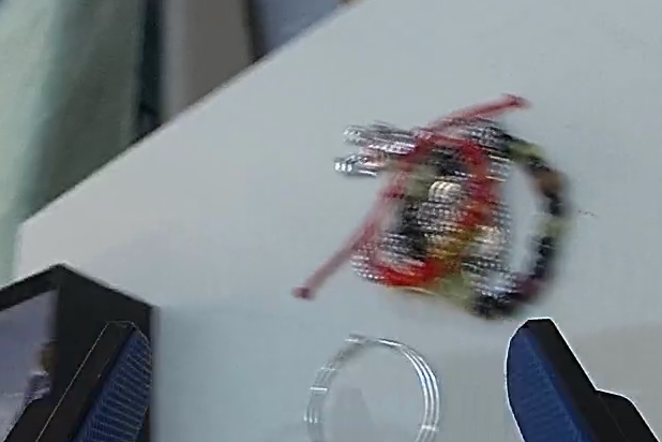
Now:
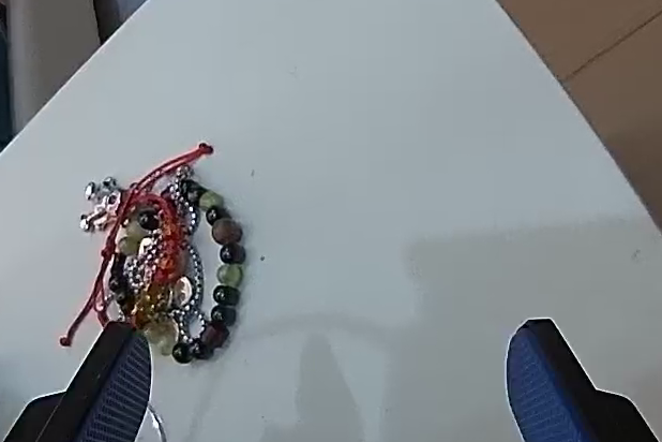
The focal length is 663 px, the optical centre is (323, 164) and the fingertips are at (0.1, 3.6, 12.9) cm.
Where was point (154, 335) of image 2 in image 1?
[447, 284]
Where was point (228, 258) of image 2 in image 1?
[552, 209]
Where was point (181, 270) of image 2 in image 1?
[486, 218]
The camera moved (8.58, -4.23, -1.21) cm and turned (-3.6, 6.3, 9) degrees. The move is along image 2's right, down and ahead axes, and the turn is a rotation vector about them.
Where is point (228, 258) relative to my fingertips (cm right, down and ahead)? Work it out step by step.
In image 1: (552, 209)
Lens distortion: small
With the camera's turn undone = (552, 209) rotated by (3.6, -6.3, -9) degrees = (474, 137)
Disparity in x = 474 - 228 = 246 px
Pixels from centre = 474 - 323 = 151 px
Depth = (focal length × move right - pixels from centre × move ahead) / disparity = (663 × 8.58 - 151 × (-1.21)) / 246 = (5688.54 - (-182.71)) / 246 = 5871.25 / 246 = 23.9 cm
Right of the camera = (x - centre x) × depth / focal length = (228 - 323) × 23.9 / 663 = -3.4 cm
Down from the camera = (y - centre y) × depth / focal length = (258 - 164) × 23.9 / 663 = 3.4 cm
Offset = (right, down, depth) - fingertips = (-3.4, 3.4, 23.9) - (0.1, 3.6, 12.9) = (-3.5, -0.2, 11.0) cm
If I closed now, would that point be between the fingertips? no
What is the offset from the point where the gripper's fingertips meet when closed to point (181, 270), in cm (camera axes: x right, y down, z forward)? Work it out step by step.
In image 1: (486, 218)
Lens distortion: small
With the camera's turn undone = (486, 218) rotated by (3.6, -6.3, -9) degrees = (413, 156)
Disparity in x = 413 - 181 = 232 px
Pixels from centre = 413 - 323 = 90 px
Depth = (focal length × move right - pixels from centre × move ahead) / disparity = (663 × 8.58 - 90 × (-1.21)) / 232 = (5688.54 - (-108.9)) / 232 = 5797.44 / 232 = 25.0 cm
Right of the camera ≈ -5.5 cm
Down from the camera ≈ 4.1 cm
Offset = (right, down, depth) - fingertips = (-5.5, 4.1, 25.0) - (0.1, 3.6, 12.9) = (-5.6, 0.5, 12.1) cm
If I closed now, would that point be between the fingertips? no
